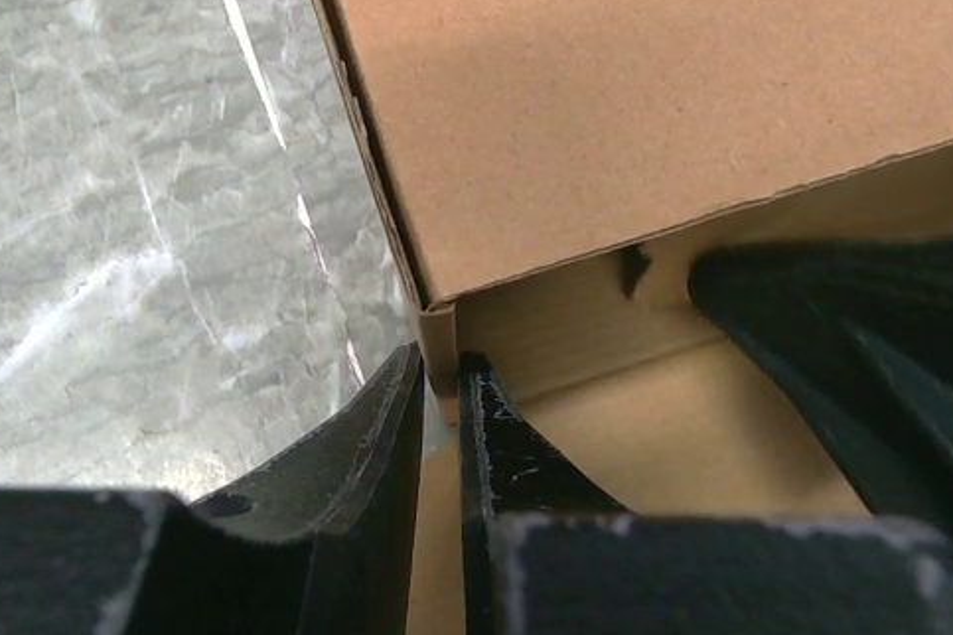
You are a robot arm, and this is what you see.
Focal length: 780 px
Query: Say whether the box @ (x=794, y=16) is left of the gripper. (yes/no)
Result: No.
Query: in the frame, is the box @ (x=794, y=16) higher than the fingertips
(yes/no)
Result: Yes.
